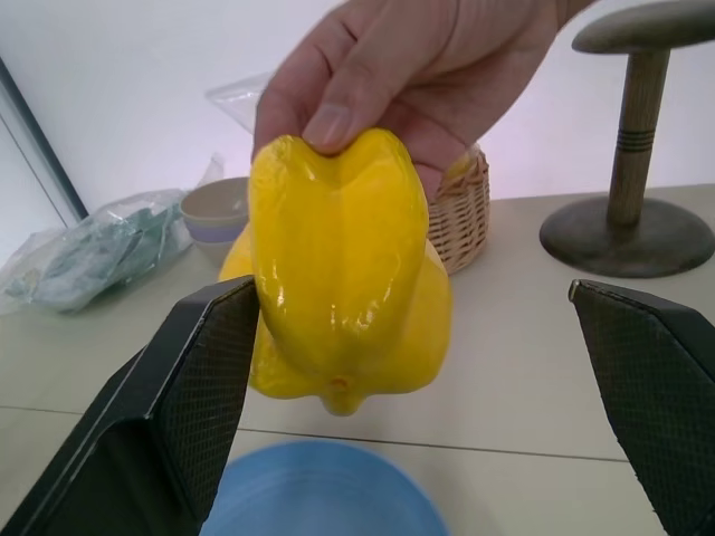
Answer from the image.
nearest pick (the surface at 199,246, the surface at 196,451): the surface at 196,451
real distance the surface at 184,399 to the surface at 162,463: 0.4 in
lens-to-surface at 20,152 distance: 33.2 in
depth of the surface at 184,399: 2.5 in
